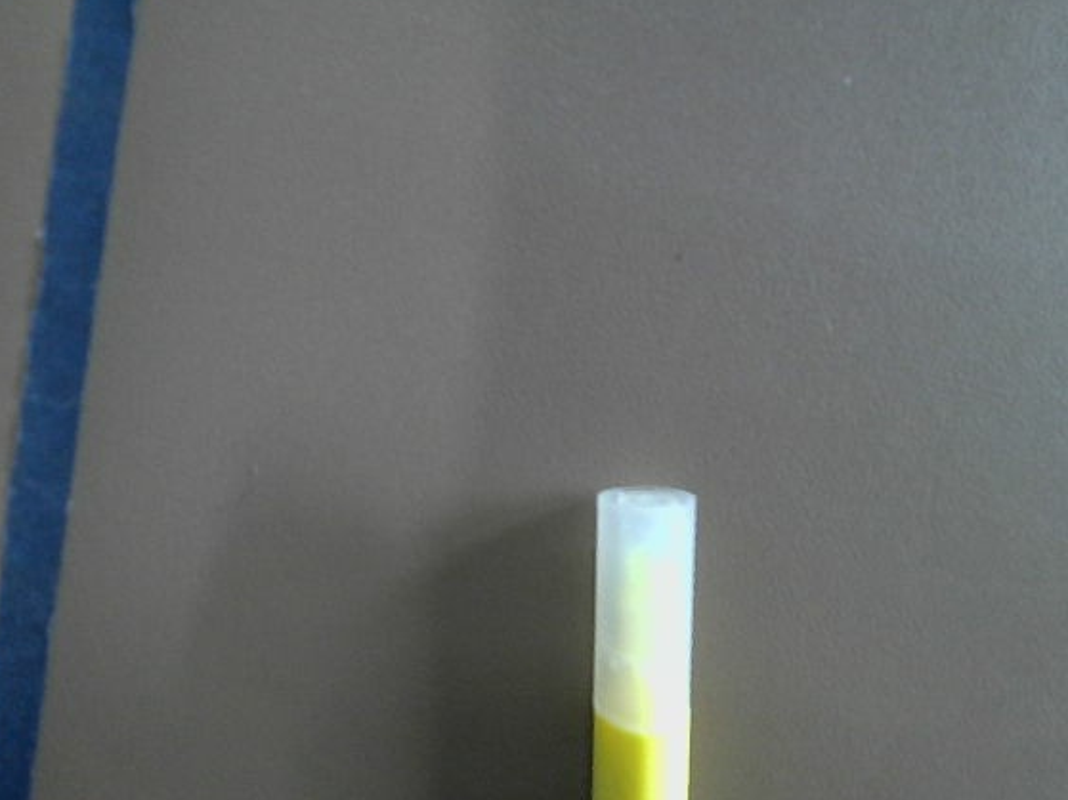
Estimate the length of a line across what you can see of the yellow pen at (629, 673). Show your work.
True size ≈ 1.5 cm
Edge pixels: (594, 673), (687, 674)
Apparent size = √((687 - 594)² + (674 - 673)²) = 93 px
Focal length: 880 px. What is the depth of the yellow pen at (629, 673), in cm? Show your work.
Distance = focal length · true size / apparent size = 880 · 1.5 / 93 = 14.2 cm
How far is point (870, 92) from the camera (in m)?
0.14
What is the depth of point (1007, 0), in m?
0.14
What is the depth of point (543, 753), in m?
0.15
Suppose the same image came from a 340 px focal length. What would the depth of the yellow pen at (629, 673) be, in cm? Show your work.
Distance = focal length · true size / apparent size = 340 · 1.5 / 93 = 5.5 cm
